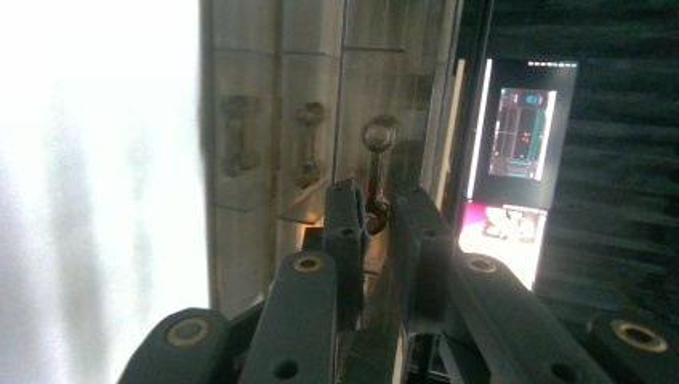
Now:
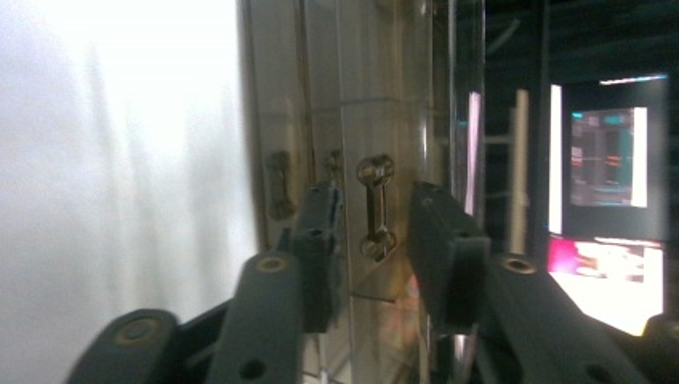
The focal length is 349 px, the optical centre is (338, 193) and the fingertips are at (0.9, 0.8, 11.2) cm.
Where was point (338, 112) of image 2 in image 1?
[324, 59]
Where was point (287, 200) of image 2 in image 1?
[245, 155]
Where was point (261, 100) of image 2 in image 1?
[218, 27]
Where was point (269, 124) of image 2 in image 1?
[227, 59]
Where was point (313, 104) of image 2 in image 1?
[285, 42]
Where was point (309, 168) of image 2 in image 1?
[274, 118]
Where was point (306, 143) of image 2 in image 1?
[271, 88]
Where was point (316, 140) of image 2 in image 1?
[285, 86]
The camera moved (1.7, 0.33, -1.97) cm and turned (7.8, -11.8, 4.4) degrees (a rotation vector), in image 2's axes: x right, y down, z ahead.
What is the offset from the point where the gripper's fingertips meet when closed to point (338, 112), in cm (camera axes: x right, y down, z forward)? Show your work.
Same point in image 1: (324, 59)
Lens distortion: small
With the camera's turn undone = (324, 59) rotated by (-7.8, 11.8, -4.4) degrees = (387, 109)
Disparity in x = 387 - 338 = 49 px
Pixels from centre = 387 - 338 = 49 px
Depth = (focal length × move right - pixels from centre × move ahead) / disparity = (349 × 1.7 - 49 × (-1.97)) / 49 = (593.3 - (-96.53)) / 49 = 689.83 / 49 = 14.1 cm
Right of the camera = (x - centre x) × depth / focal length = (338 - 338) × 14.1 / 349 = 0.0 cm
Down from the camera = (y - centre y) × depth / focal length = (112 - 193) × 14.1 / 349 = -3.3 cm
Offset = (right, down, depth) - fingertips = (0.0, -3.3, 14.1) - (0.9, 0.8, 11.2) = (-0.9, -4.1, 2.9) cm
If I closed now, would that point be between the fingertips? no
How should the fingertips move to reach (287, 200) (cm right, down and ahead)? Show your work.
Same point in image 1: (245, 155)
Lens distortion: small
With the camera's turn undone = (245, 155) rotated by (-7.8, 11.8, -4.4) degrees = (319, 208)
Disparity in x = 319 - 287 = 32 px
Pixels from centre = 319 - 338 = -19 px
Depth = (focal length × move right - pixels from centre × move ahead) / disparity = (349 × 1.7 - (-19) × (-1.97)) / 32 = (593.3 - 37.43) / 32 = 555.87 / 32 = 17.4 cm
Right of the camera = (x - centre x) × depth / focal length = (287 - 338) × 17.4 / 349 = -2.5 cm
Down from the camera = (y - centre y) × depth / focal length = (200 - 193) × 17.4 / 349 = 0.3 cm
Offset = (right, down, depth) - fingertips = (-2.5, 0.3, 17.4) - (0.9, 0.8, 11.2) = (-3.4, -0.5, 6.2) cm
If I closed now, would that point be between the fingertips? no
